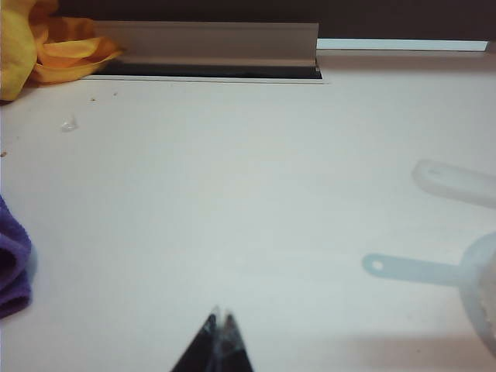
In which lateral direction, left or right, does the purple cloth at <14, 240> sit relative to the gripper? Left.
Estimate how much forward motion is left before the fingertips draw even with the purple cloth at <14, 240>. 13.4 centimeters.
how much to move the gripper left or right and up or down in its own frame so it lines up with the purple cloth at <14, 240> Left: 16.2 centimeters, down: 7.5 centimeters.
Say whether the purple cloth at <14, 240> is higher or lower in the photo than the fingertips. Higher.
